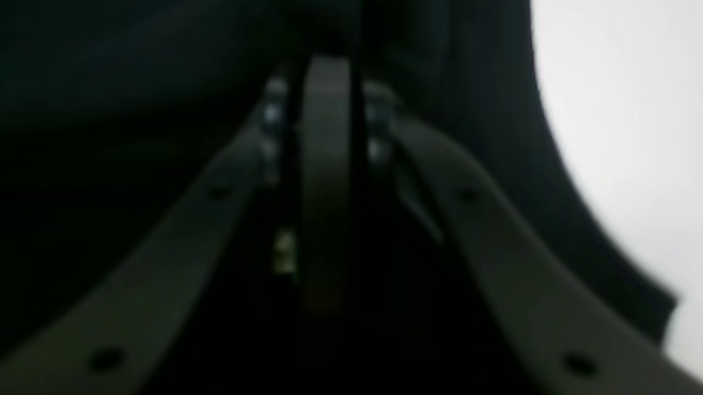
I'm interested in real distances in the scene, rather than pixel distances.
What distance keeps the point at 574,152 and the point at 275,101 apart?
0.340 feet

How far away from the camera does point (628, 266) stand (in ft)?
0.576

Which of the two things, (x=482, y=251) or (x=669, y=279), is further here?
(x=669, y=279)

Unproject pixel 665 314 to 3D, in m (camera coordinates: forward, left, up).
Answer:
(0.175, -0.091, -0.034)

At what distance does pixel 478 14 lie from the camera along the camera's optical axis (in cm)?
16.1

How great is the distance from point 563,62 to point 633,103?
24 mm

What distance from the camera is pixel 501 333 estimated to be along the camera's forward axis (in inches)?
2.54

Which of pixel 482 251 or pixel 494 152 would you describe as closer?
pixel 482 251

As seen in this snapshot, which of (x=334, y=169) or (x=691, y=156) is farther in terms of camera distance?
(x=691, y=156)

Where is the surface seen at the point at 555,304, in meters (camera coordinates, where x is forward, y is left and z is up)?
(0.066, -0.023, -0.012)

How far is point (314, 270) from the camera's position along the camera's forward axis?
0.101 metres

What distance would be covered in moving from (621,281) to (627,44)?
0.229 ft

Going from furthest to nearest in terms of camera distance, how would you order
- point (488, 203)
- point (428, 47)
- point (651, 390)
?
point (428, 47)
point (488, 203)
point (651, 390)

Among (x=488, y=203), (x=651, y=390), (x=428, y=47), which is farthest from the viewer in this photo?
(x=428, y=47)

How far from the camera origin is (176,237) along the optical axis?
7.7cm

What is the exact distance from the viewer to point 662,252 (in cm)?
17.5

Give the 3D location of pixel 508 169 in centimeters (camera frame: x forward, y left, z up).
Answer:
(16.6, -4.4, 0.8)

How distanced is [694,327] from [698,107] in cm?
6.4

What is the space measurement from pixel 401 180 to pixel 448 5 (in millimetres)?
84

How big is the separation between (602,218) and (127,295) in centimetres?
14.6

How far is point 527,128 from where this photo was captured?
16.7cm

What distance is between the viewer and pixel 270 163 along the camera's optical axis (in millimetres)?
94

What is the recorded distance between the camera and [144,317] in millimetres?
64
